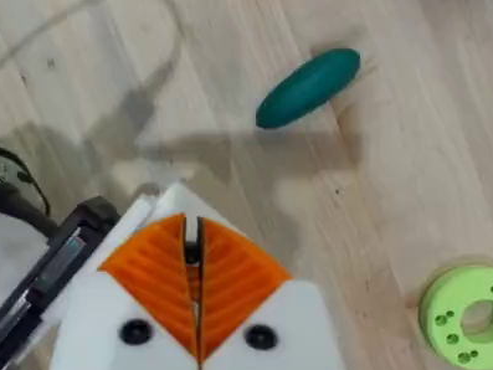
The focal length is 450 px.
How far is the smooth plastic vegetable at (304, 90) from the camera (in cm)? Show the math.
Real size ≈ 9.0 cm
Edges: (259, 126), (355, 51)
Size in pixels = √((355 - 259)² + (126 - 51)²) = 122 px
Distance = focal length × real size / size in pixels = 450 × 9.0 / 122 = 33.2 cm
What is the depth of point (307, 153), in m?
0.381
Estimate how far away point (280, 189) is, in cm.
38.7
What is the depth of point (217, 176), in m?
0.388
